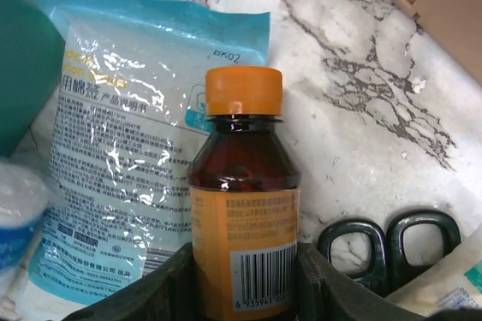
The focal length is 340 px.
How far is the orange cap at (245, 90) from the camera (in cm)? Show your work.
True size ~ 2.6 cm
Edge pixels: (206, 90), (282, 90)
Apparent size = 282 - 206 = 76 px
Depth = focal length * true size / apparent size = 340 * 2.6 / 76 = 11.6 cm
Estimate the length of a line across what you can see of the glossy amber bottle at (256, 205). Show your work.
True size ~ 3.8 cm
Edge pixels: (192, 205), (298, 205)
Apparent size = 298 - 192 = 106 px
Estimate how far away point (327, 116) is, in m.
0.144
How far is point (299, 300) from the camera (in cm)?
13.2
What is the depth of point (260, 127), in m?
0.116
